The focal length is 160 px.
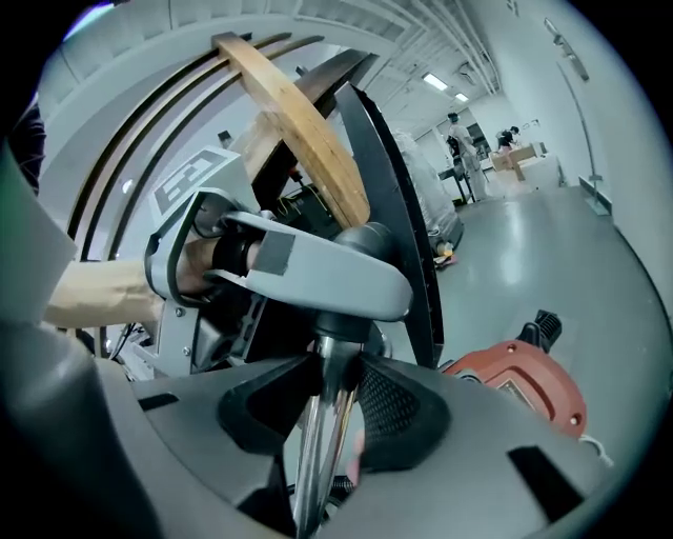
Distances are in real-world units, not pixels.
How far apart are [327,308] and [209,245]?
0.330ft

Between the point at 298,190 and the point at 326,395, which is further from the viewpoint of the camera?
the point at 298,190

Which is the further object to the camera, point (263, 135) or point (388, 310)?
point (263, 135)

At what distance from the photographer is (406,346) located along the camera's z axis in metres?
0.702

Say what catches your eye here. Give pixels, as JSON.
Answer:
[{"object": "chrome wand", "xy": [321, 443]}]

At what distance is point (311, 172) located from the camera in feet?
2.058

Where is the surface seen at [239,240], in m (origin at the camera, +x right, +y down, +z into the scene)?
(-0.068, -0.022, 0.100)

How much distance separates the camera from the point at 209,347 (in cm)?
9.8

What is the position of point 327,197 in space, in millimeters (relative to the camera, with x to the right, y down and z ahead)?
(-42, -336, 668)

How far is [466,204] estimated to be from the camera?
1867mm

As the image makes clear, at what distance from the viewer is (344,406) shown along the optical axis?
0.070 m

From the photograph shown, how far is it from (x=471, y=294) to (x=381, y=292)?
93.2 cm

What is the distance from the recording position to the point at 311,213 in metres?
1.138

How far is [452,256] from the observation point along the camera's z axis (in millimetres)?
979

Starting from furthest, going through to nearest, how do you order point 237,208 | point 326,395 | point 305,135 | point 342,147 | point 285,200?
point 285,200
point 342,147
point 305,135
point 237,208
point 326,395

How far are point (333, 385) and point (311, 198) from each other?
1231 mm

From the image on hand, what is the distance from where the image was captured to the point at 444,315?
713 millimetres
